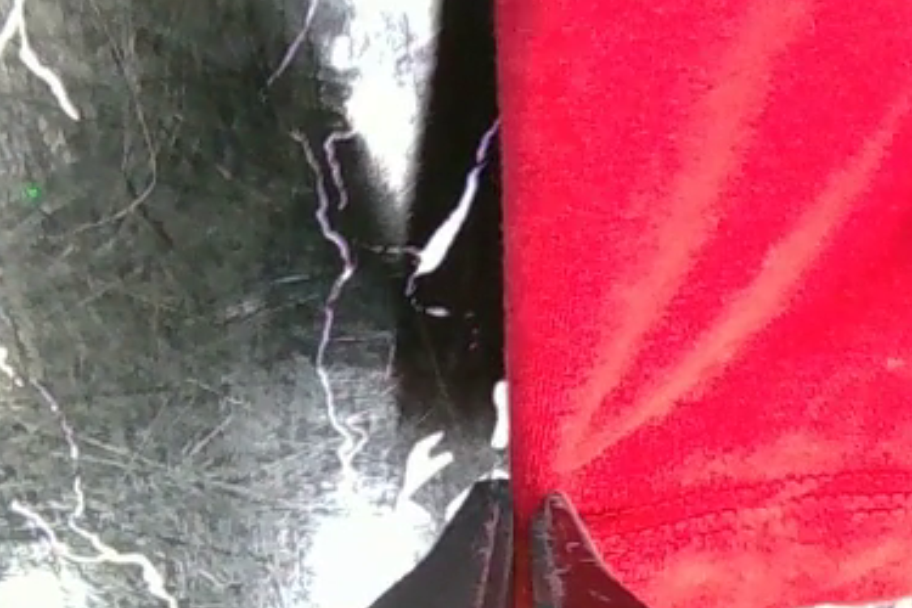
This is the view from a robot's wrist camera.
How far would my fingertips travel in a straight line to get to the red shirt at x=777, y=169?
approx. 74 millimetres

